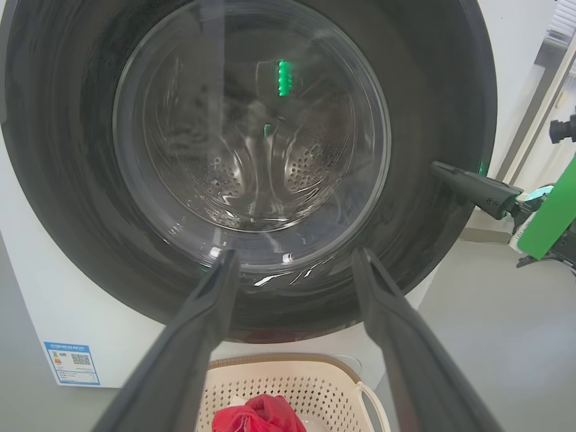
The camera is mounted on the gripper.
What's the depth of the spot at column 337, row 180 in this frame in cm? Reply in plain English.
Answer:
Maybe 37.5 centimeters.
Looking at this photo, what's the depth of the spot at column 492, row 105 in cm? Reply in plain English.
Answer:
27.4 centimeters from the camera.
The spot at column 404, row 229 is how far from the spot at column 492, row 105 in cm? Reply in plain English.
Answer:
They're about 15.8 centimeters apart.
What's the distance to the spot at column 405, row 184 from the camera position in cm? Reply in plain English.
Answer:
33.1 centimeters.
What's the distance to the spot at column 82, row 383 from the camera position in cm? Reply in plain English.
Answer:
I'd estimate 49.3 centimeters.
Tell me the distance from the camera to the spot at column 121, row 96. (in cm) Reply in plain English.
Answer:
Maybe 30.0 centimeters.
